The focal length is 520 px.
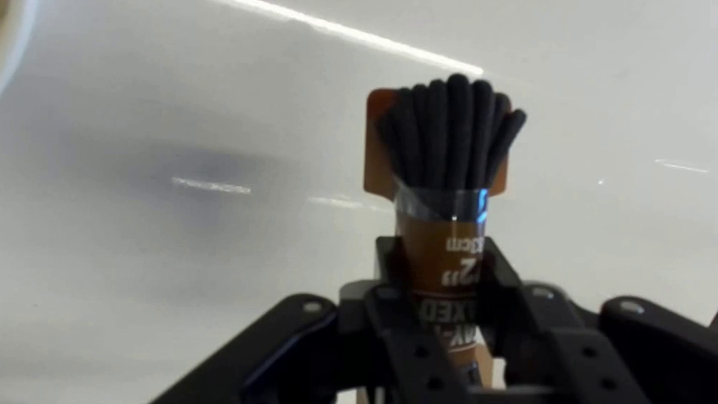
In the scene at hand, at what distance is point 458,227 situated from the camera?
5.87 inches

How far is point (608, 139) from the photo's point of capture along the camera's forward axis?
1.006 feet

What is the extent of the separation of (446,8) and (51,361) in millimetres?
238

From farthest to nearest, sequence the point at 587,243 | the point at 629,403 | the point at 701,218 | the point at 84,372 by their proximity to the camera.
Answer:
1. the point at 701,218
2. the point at 587,243
3. the point at 84,372
4. the point at 629,403

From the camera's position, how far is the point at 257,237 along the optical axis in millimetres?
245

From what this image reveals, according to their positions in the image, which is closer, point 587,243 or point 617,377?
point 617,377

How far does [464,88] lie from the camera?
0.15m

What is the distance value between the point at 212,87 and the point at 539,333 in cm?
16.0

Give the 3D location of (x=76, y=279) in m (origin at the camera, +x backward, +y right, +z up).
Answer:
(-0.219, -0.121, -0.033)

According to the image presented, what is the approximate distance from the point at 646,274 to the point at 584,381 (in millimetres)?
324

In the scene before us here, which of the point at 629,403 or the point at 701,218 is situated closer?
the point at 629,403

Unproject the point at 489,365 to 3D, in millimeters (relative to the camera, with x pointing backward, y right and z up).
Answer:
(-159, 40, -50)

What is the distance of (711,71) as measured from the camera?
316 millimetres

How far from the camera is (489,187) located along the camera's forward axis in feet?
0.51

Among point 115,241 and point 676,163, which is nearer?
point 115,241

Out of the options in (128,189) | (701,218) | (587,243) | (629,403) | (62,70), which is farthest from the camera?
(701,218)

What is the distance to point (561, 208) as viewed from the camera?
0.31 meters

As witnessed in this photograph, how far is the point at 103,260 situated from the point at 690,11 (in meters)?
0.32

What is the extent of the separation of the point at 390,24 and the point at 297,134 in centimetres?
6.2

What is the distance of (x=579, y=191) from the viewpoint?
0.31 metres

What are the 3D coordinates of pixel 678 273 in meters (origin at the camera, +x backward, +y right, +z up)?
(-0.383, 0.228, -0.051)

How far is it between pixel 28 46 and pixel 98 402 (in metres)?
0.17

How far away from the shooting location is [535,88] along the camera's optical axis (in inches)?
10.77
